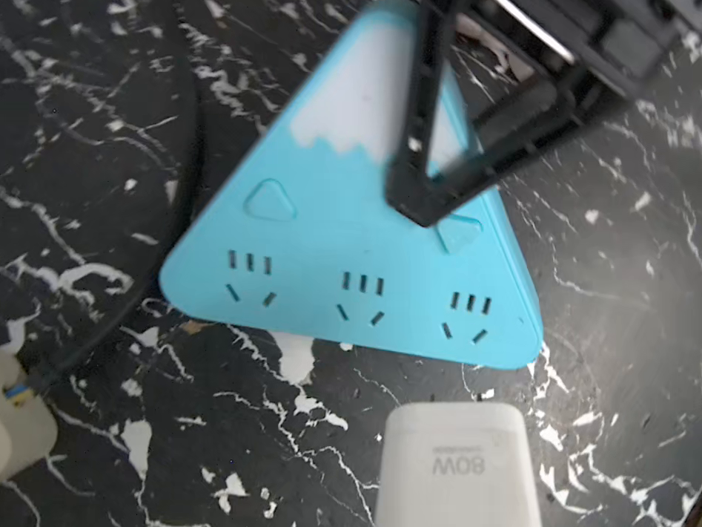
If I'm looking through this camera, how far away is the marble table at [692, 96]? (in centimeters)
approximately 24.4cm
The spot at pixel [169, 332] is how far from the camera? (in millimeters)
approximately 235mm
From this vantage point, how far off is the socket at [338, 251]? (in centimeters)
approximately 18.8cm
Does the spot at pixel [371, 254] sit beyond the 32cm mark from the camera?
no
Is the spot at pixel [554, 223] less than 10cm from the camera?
no
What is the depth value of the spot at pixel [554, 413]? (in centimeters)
approximately 22.8cm
